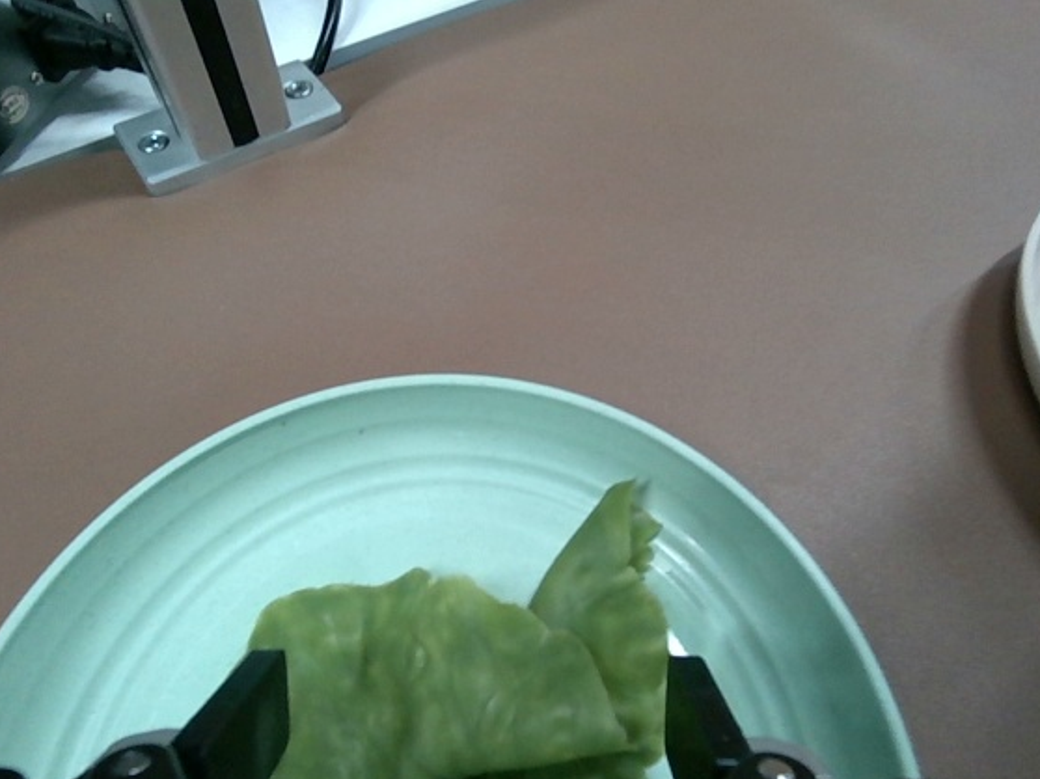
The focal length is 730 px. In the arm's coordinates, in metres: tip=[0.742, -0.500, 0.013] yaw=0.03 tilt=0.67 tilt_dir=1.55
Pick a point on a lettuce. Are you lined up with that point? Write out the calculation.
Lettuce: pixel (461, 712)
Going straight down, the gripper lands at: (476, 696)
Error right in the image ≈ -0.003 m
Error up in the image ≈ -0.005 m
Image right, in the arm's axes = (cos(yaw), sin(yaw)) = (cos(0.03), sin(0.03)) = (1.000, 0.030)
Image up, in the arm's axes = (-sin(yaw), cos(yaw)) = (-0.030, 1.000)
Move = error right × image right + error up × image up = -0.003 × (1.000, 0.030) + (-0.005) × (-0.030, 1.000) = (-0.003, -0.005) m
Goal = tip + move = (0.742, -0.500) + (-0.003, -0.005) = (0.739, -0.505) m
Length of the move = √((-0.003)² + (-0.005)²) = 0.006 m
Lined up (within 0.02 m)? 0.006 < 0.02, so yes
